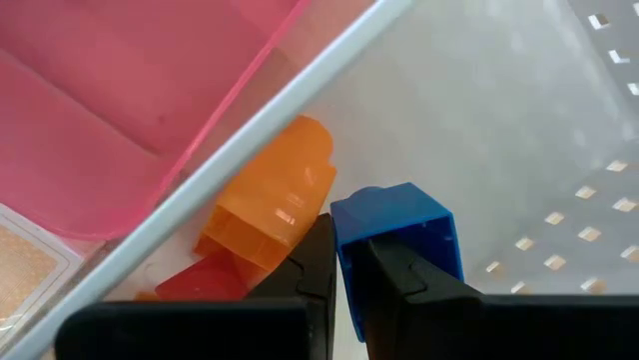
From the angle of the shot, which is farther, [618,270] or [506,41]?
[506,41]

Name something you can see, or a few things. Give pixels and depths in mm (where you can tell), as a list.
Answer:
- blue brick (399, 235): 90 mm
- orange brick (271, 208): 101 mm
- red brick (196, 282)

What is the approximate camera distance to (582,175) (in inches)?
6.79

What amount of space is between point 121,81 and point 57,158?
0.154ft

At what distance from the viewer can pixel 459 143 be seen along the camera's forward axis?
163 mm

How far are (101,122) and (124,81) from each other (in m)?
0.022

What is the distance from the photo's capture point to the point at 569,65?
6.25 inches

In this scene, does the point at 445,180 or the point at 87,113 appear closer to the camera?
the point at 87,113

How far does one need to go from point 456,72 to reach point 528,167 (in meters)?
0.065

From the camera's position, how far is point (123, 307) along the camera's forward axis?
35 millimetres

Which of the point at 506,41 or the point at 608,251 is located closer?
the point at 608,251

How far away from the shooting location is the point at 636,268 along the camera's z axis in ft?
0.394

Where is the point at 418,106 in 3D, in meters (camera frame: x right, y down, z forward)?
(0.049, -0.035, 0.157)

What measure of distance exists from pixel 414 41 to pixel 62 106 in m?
0.161

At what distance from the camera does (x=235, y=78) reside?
0.482 ft

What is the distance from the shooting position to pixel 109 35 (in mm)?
137

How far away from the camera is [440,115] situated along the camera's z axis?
15.9cm

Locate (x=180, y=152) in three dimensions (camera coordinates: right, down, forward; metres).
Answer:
(-0.064, -0.013, 0.152)
